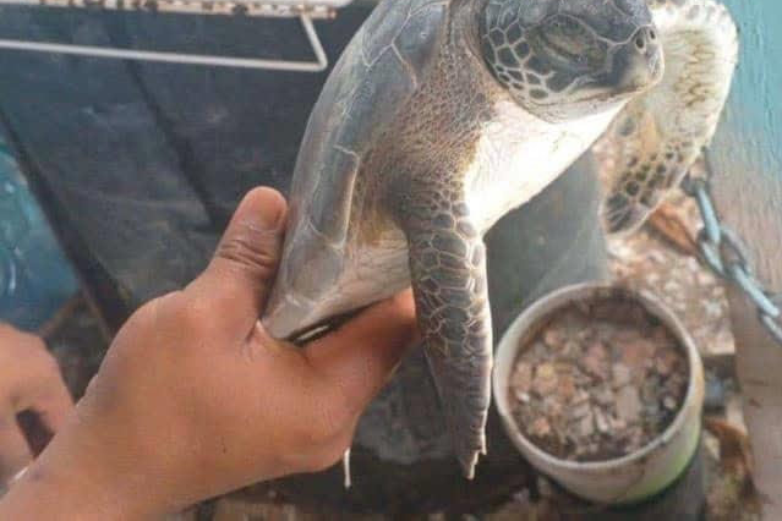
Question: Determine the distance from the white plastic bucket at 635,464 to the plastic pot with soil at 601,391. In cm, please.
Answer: Approx. 7.3 cm.

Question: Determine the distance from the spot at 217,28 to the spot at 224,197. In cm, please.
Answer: Approx. 17.4 cm.

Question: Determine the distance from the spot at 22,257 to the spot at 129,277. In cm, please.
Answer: Approx. 14.9 cm.

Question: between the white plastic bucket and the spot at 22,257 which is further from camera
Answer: The spot at 22,257.

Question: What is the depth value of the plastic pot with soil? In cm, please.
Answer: Approx. 114.7 cm.

